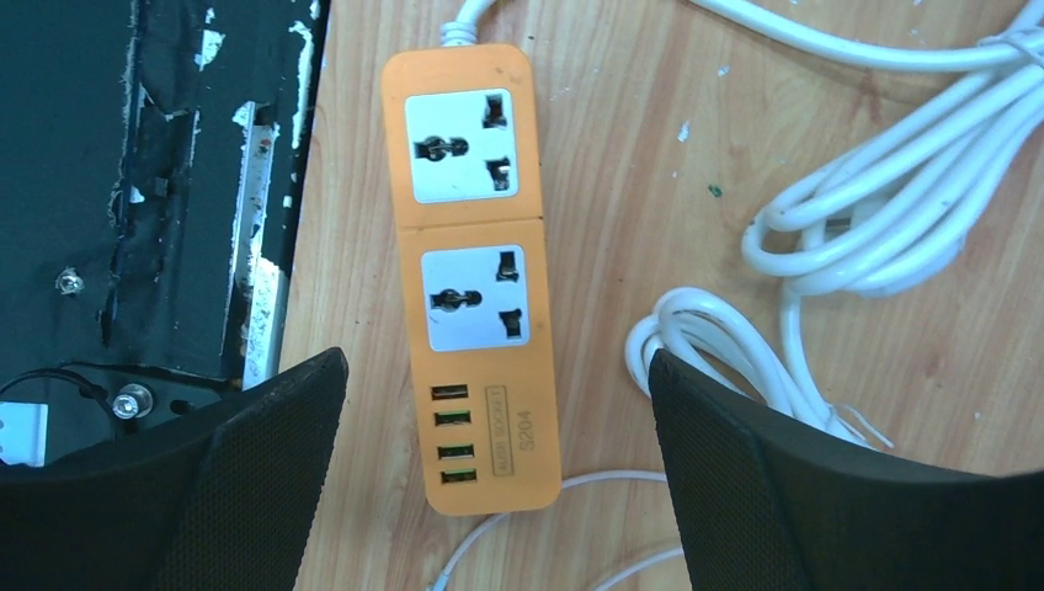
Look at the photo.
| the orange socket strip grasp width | 4.8 centimeters. |
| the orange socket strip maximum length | 15.7 centimeters. |
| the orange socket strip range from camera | 16.6 centimeters. |
